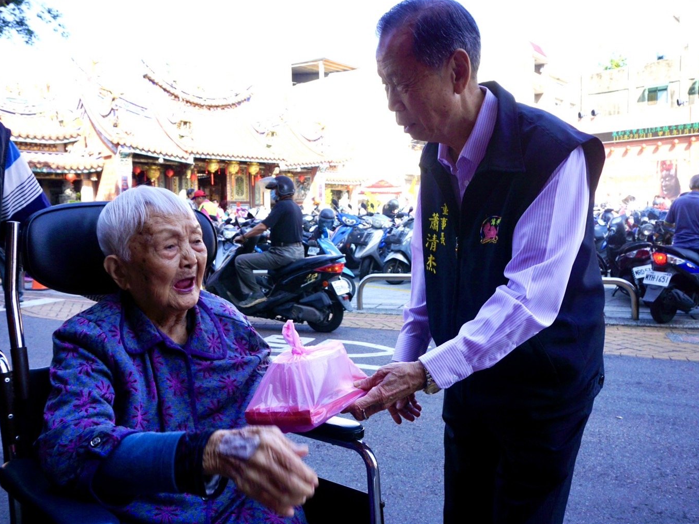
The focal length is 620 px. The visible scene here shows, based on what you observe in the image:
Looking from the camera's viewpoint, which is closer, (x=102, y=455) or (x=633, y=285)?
(x=102, y=455)

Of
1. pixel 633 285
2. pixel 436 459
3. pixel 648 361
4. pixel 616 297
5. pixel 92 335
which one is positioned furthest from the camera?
pixel 616 297

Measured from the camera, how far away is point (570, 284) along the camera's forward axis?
1472 millimetres

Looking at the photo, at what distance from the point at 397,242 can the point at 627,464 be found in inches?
309

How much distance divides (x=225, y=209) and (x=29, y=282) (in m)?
10.9

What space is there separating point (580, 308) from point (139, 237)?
1.18 m

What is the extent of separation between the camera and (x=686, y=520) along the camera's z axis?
2697 mm

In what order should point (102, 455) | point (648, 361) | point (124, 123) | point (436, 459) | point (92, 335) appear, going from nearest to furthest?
point (102, 455) < point (92, 335) < point (436, 459) < point (648, 361) < point (124, 123)

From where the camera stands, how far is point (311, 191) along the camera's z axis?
2719cm

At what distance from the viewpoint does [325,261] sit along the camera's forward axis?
673 centimetres

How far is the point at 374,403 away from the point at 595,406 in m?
3.28

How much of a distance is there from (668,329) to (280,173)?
21.3m

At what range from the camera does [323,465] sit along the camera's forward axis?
136 inches

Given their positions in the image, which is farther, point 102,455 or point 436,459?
point 436,459

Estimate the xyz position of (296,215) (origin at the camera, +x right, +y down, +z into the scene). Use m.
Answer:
(-0.61, -0.53, 7.20)

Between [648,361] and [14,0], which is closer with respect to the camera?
[648,361]

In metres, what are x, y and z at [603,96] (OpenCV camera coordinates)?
(16.24, -10.58, 39.42)

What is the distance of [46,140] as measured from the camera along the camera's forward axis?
780 inches

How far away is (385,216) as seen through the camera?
13541mm

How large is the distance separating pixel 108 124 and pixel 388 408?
2038 cm

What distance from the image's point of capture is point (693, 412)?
13.3 ft

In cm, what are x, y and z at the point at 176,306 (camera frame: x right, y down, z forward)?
(-50, 13, 179)

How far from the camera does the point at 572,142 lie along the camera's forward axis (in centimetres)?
141
